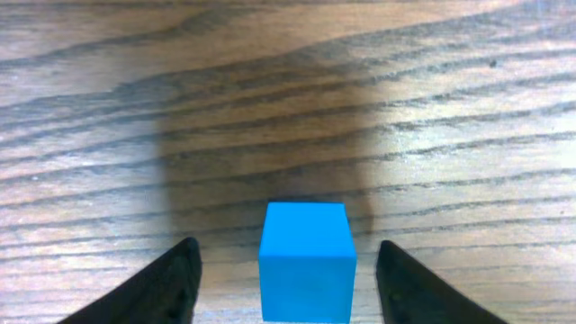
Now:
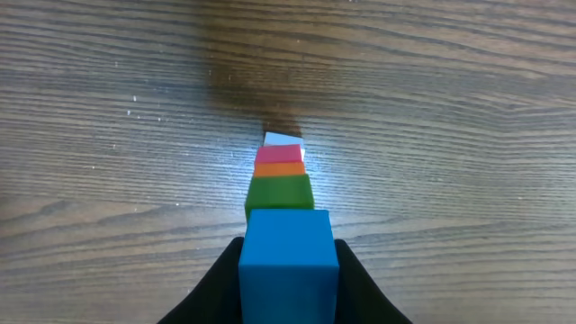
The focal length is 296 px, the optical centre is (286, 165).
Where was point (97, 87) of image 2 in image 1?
out of view
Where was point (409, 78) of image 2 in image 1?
out of view
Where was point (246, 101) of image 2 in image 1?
out of view
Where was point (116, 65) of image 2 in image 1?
out of view
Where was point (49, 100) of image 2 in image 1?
out of view
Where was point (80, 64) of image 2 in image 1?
out of view
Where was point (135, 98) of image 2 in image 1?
out of view
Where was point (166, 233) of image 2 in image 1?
out of view
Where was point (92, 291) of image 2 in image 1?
out of view
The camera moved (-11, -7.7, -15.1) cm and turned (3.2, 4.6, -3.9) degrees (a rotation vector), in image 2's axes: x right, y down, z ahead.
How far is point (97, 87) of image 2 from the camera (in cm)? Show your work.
Match in image 1: out of view, so can't triangulate
Depth by eye: about 19.2 cm
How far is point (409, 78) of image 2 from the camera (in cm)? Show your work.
Match in image 1: out of view, so can't triangulate
Depth by eye: about 19.4 cm
